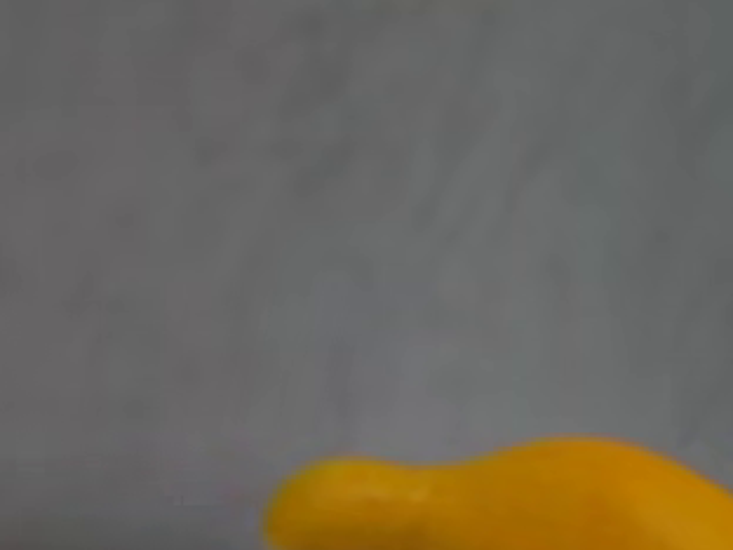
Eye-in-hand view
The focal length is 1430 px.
Relative to the camera, the surface at (97, 276) sits at a depth of 519 millimeters.
The depth of the surface at (602, 1) is 569 millimeters.
The photo places the surface at (69, 374) at a depth of 532 millimeters.
The surface at (266, 457) sits 597 millimeters from the camera.
The distance from the camera to the surface at (172, 92) is 500 millimeters.
Along the camera's viewing axis, the surface at (212, 236) is 534 millimeters out.
Measured in 3D, the distance from the surface at (266, 457) to the surface at (31, 165) is 170 millimeters.
The depth at the surface at (31, 165) is 488 millimeters.
